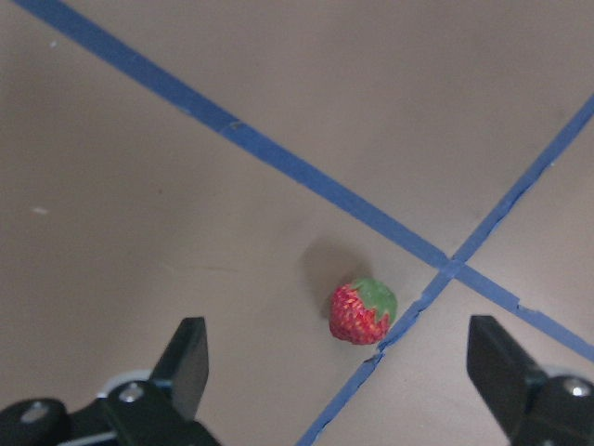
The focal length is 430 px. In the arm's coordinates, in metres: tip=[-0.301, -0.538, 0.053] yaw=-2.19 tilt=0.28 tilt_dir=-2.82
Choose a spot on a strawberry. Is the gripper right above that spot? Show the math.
Strawberry: at (362, 311)
Where the gripper would land: (301, 256)
Gap right in the image ~ 0.024 m
Gap up in the image ~ -0.021 m
Image right, in the arm's axes = (cos(yaw), sin(yaw)) = (cos(-2.19), sin(-2.19)) = (-0.580, -0.814)
Image up, in the arm's axes = (-sin(yaw), cos(yaw)) = (0.814, -0.580)
Move = gap right * image right + gap up * image up = 0.024 * (-0.580, -0.814) + (-0.021) * (0.814, -0.580) = (-0.031, -0.007) m
Target = tip + move = (-0.301, -0.538) + (-0.031, -0.007) = (-0.332, -0.545) m
Distance to move = sqrt((-0.031)**2 + (-0.007)**2) = 0.032 m
Lined up (within 0.02 m)? 0.032 >= 0.02, so no
